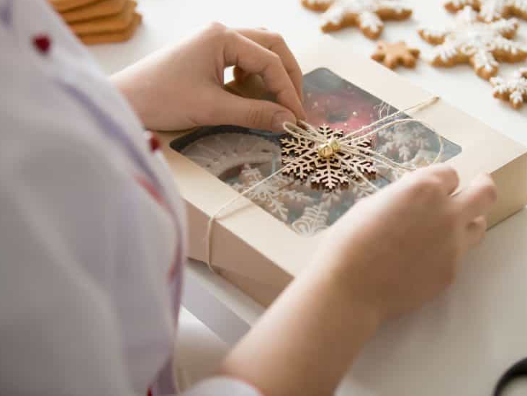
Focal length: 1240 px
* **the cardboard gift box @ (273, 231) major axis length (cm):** 22
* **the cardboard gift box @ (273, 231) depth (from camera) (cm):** 85
